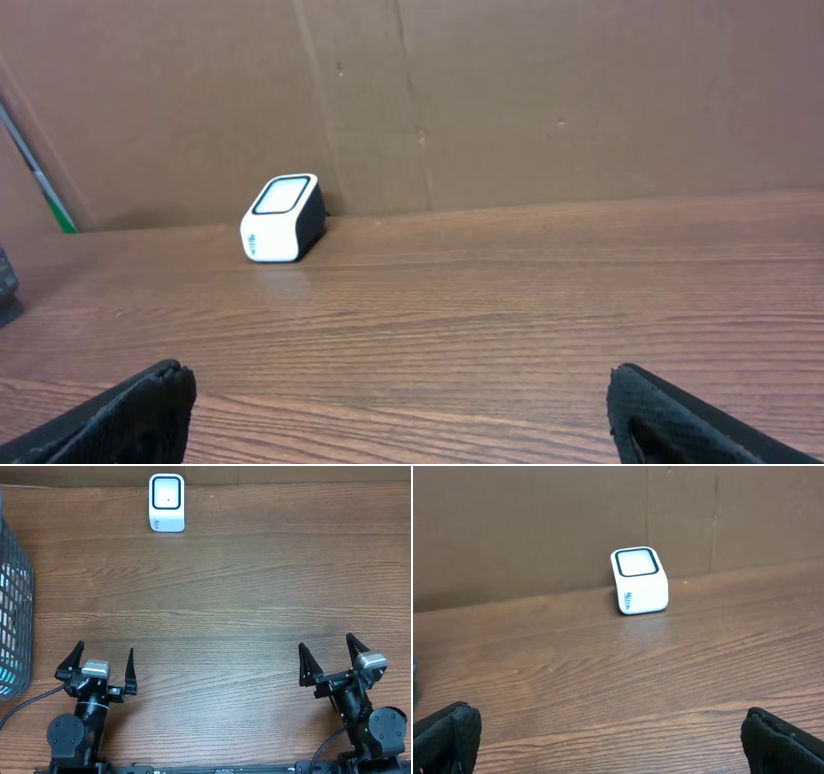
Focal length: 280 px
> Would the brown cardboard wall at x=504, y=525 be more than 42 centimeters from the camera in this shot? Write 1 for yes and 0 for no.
1
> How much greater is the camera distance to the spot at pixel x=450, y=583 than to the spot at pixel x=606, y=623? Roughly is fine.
The spot at pixel x=450, y=583 sits 10 centimeters further back.
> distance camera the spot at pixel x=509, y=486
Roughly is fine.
The camera is 51 centimeters from the spot at pixel x=509, y=486.
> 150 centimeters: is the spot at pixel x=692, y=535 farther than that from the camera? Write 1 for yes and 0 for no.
0
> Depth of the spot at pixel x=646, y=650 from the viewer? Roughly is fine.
The spot at pixel x=646, y=650 sits about 41 centimeters away.
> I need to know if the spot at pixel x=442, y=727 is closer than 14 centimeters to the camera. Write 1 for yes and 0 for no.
1
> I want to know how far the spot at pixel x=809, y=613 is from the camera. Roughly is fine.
Approximately 47 centimeters.
